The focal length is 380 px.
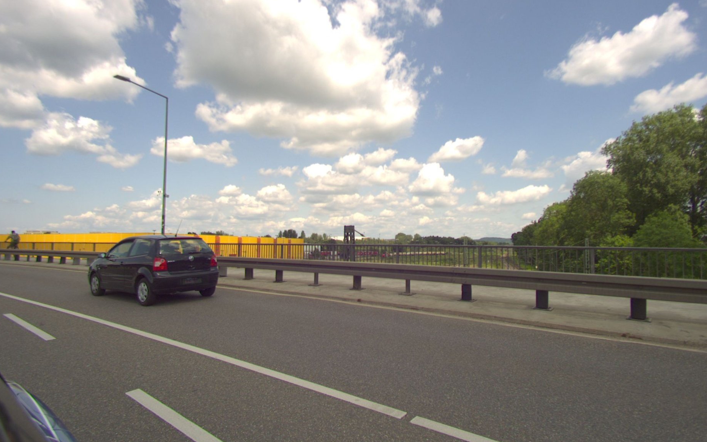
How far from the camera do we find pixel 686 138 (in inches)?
2941

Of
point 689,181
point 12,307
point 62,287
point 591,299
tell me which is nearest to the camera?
point 591,299

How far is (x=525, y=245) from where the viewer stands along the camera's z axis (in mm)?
9355

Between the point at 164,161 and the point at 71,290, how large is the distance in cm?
1077

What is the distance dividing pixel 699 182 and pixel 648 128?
13.8 metres

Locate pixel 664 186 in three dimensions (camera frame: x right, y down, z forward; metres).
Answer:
(55.78, -6.09, 69.96)

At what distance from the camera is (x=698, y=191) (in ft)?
241

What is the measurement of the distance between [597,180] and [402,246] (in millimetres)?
72385

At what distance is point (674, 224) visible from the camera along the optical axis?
44333mm

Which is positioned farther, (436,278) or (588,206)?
(588,206)

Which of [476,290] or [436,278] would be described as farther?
[476,290]

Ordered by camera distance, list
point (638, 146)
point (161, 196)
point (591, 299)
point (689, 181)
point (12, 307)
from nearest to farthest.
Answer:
point (591, 299) → point (12, 307) → point (161, 196) → point (689, 181) → point (638, 146)

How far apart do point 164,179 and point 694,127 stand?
3575 inches

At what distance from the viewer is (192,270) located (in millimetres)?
7229

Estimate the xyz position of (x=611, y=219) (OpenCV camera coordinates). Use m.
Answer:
(46.00, -0.31, 69.24)

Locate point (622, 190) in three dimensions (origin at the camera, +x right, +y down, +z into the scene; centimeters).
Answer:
(4691, -510, 6784)

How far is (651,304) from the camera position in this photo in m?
6.87

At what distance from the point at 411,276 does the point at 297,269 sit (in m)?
3.25

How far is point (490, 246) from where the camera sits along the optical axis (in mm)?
9760

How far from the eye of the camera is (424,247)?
36.0 feet

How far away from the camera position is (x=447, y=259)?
10.6 metres

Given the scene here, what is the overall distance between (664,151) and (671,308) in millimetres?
82388

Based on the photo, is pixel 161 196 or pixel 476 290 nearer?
pixel 476 290
